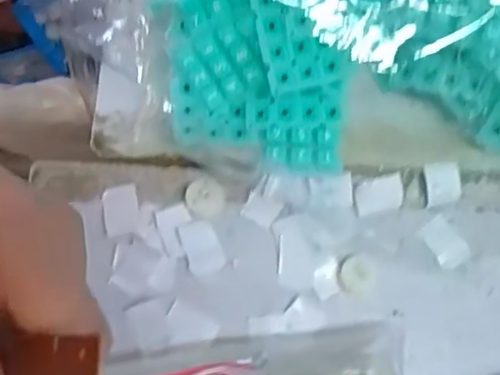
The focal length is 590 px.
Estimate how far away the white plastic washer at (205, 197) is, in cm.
35.0
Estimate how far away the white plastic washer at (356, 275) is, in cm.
33.7
